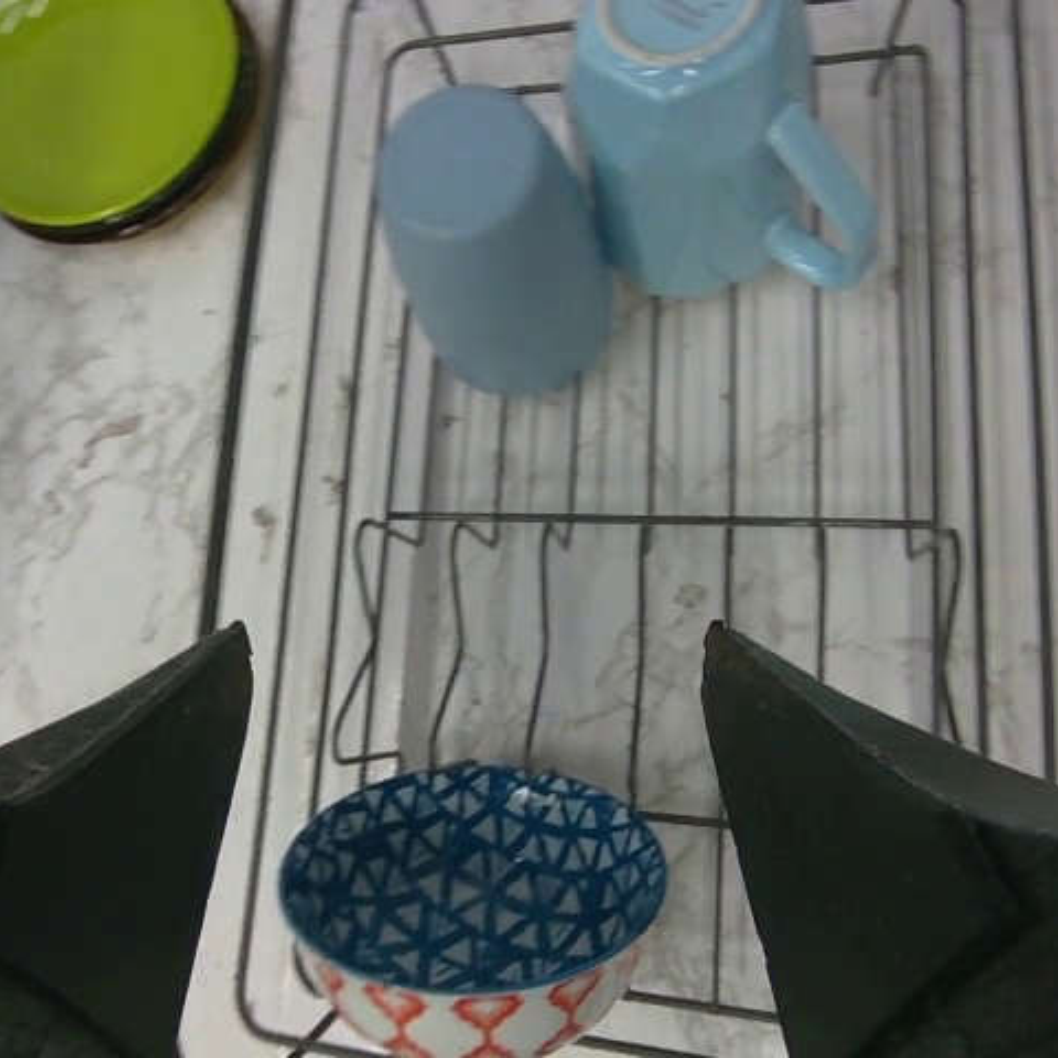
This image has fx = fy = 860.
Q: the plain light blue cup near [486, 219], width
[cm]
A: Just about 6 centimetres.
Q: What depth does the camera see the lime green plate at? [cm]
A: Around 43 centimetres.
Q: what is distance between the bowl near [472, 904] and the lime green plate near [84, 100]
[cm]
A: I get 42 centimetres.
